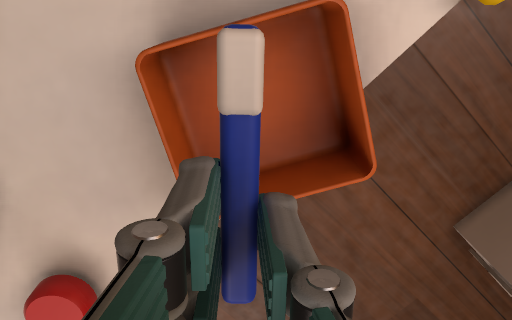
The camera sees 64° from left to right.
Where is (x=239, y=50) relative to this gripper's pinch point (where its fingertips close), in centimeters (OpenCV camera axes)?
(0.1, -5.7, -1.1)

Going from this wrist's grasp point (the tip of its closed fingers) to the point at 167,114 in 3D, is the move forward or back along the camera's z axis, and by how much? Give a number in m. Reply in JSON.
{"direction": "forward", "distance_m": 0.130}

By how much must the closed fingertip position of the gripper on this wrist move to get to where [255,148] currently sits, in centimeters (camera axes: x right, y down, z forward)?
(0.5, -2.9, 0.1)

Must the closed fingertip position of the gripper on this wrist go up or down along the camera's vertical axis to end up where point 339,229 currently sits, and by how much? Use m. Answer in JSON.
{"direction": "down", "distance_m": 0.174}

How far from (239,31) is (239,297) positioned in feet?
0.300

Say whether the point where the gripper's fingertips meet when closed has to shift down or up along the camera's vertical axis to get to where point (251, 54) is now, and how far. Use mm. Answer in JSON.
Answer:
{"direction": "up", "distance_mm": 56}

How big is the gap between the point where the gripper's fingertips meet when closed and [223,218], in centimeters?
1.2

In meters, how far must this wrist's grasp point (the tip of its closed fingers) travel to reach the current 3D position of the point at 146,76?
0.140

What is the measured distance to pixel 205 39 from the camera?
27.6 cm

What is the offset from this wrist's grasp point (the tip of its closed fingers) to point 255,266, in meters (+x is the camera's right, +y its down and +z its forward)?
(0.005, 0.012, 0.016)

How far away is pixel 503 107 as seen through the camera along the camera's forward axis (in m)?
1.084

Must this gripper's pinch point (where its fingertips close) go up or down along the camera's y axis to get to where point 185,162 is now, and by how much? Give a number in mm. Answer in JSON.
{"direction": "up", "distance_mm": 25}

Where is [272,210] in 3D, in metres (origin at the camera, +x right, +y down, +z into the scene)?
(0.005, 0.016, 0.129)

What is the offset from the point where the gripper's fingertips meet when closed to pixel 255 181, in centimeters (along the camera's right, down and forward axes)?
(0.5, -1.9, 0.5)

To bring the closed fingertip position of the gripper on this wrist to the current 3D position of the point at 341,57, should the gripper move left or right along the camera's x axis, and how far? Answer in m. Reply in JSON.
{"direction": "right", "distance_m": 0.058}

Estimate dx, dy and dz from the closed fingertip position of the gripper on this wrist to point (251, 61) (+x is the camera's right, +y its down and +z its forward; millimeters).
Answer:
(4, -54, -10)

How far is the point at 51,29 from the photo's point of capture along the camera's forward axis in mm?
274

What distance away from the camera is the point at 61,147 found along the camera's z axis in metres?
0.302
